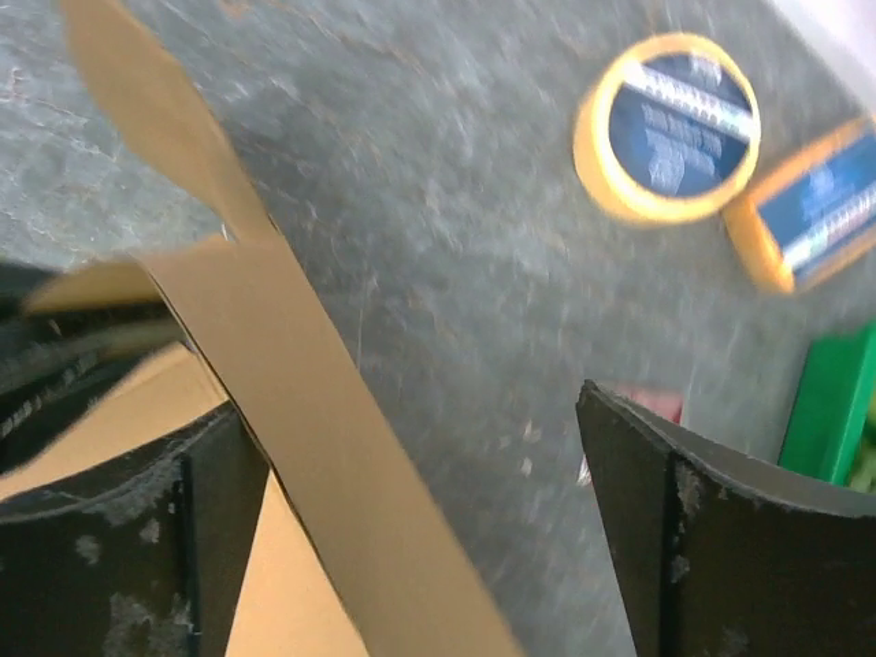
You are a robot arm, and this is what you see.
Operator: Suppose the tape roll at [667, 129] stays put and the gripper edges right from the camera's view. Does the gap between them shrink?
Robot: yes
Operator: From the wrist camera's view, if the gripper slides left, is it moving toward or away from the tape roll at [667, 129]?
Robot: away from
Operator: Tapping the cardboard at [244, 300] on its left edge sends it which way, toward the centre or away from the centre of the image?
Robot: toward the centre
